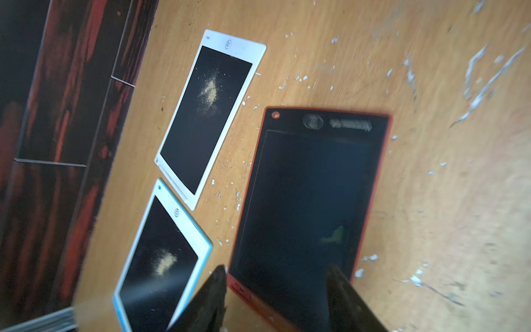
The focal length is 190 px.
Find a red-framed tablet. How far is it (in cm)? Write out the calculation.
Pixel: (310, 201)
Edges: (244, 201), (363, 230)
Size in the image = sqrt((363 - 244)^2 + (230 - 201)^2) = 122 px
Real size: about 13.3 cm
Distance = focal length * real size / size in the image = 190 * 13.3 / 122 = 20.7 cm
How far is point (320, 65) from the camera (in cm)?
20.0
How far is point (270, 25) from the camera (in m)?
0.241
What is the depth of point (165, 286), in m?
0.298
